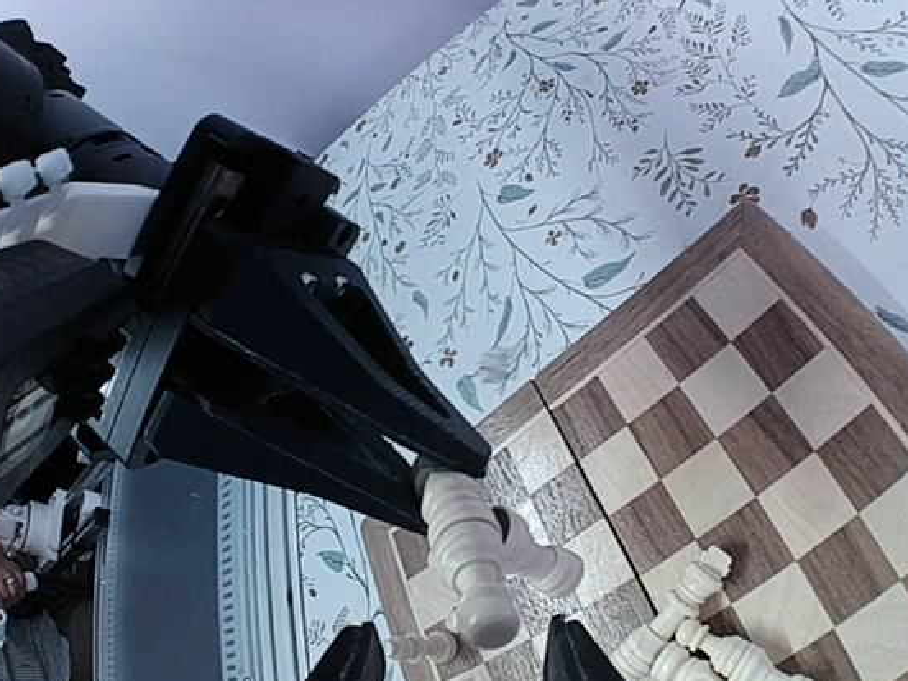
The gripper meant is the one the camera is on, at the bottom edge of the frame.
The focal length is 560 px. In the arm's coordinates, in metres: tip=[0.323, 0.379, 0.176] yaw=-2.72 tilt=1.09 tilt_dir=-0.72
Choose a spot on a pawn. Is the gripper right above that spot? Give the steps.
Pawn: pixel (739, 660)
Going straight down, the gripper lands at: (474, 646)
Offset right in the image ~ 0.024 m
Offset up in the image ~ -0.016 m
Image right, in the arm's axes = (cos(yaw), sin(yaw)) = (cos(-2.72), sin(-2.72)) = (-0.912, -0.409)
Image up, in the arm's axes = (-sin(yaw), cos(yaw)) = (0.409, -0.912)
Move = offset right * image right + offset up * image up = 0.024 * (-0.912, -0.409) + (-0.016) * (0.409, -0.912) = (-0.028, 0.005) m
Target = tip + move = (0.323, 0.379) + (-0.028, 0.005) = (0.295, 0.384) m
Distance to move = sqrt((-0.028)**2 + 0.005**2) = 0.028 m
Lined up (within 0.02 m)? 0.028 >= 0.02, so no
